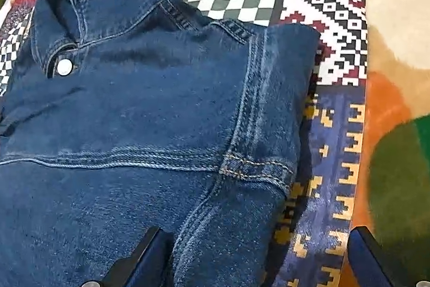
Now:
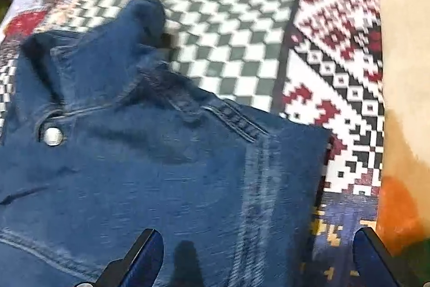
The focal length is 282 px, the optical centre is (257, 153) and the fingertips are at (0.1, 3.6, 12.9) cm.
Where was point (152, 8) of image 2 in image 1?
out of view
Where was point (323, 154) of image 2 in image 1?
[315, 56]
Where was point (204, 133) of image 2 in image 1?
[210, 43]
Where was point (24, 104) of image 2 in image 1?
[39, 43]
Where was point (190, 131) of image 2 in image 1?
[198, 44]
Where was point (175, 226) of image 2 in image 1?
[180, 111]
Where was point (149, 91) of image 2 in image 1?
[161, 17]
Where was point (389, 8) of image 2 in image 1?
out of view
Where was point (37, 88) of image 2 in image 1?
[53, 27]
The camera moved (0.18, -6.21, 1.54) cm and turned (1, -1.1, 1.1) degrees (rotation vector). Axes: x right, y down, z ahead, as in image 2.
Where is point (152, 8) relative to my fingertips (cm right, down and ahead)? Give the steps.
Same point in image 1: out of view, so can't triangulate
Depth: about 19.6 cm
Right of the camera: about -8.5 cm
Down from the camera: about -11.8 cm
From the fingertips = (right, down, depth) - fingertips = (-8.5, -11.8, 19.6) - (0.1, 3.6, 12.9) = (-8.6, -15.4, 6.7) cm
Between the fingers? no
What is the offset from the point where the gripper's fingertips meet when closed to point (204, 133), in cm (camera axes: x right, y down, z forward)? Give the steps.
Same point in image 1: (210, 43)
Lens distortion: too large to triangulate
Depth: about 17.6 cm
Right of the camera = (x - centre x) * depth / focal length = (204 - 257) * 17.6 / 282 = -3.3 cm
Down from the camera = (y - centre y) * depth / focal length = (133 - 153) * 17.6 / 282 = -1.2 cm
From the fingertips = (right, down, depth) - fingertips = (-3.3, -1.2, 17.6) - (0.1, 3.6, 12.9) = (-3.4, -4.8, 4.7) cm
Between the fingers? no
